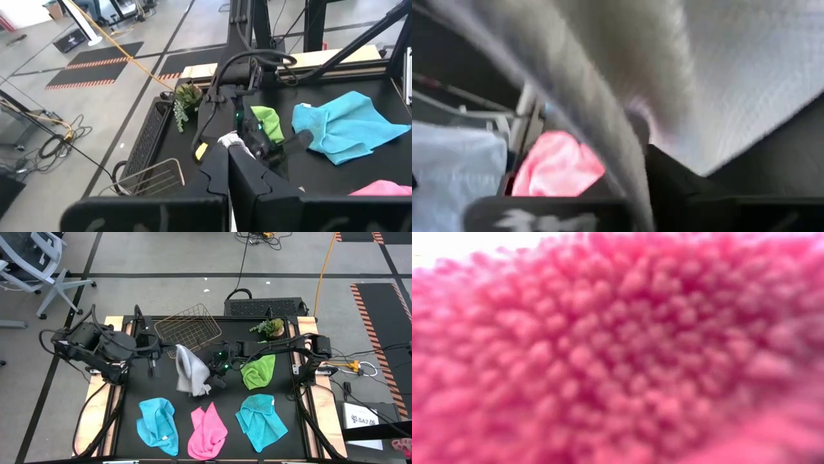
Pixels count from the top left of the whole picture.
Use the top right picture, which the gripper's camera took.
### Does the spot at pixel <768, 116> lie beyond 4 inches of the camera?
Yes.

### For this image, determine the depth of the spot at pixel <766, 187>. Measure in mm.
183 millimeters.

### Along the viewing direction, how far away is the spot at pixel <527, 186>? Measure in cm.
32.9 centimeters.

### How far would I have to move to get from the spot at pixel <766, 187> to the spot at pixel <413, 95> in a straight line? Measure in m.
1.489 meters.

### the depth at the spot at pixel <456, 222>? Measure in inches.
22.9 inches.

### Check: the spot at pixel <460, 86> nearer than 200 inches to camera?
Yes.

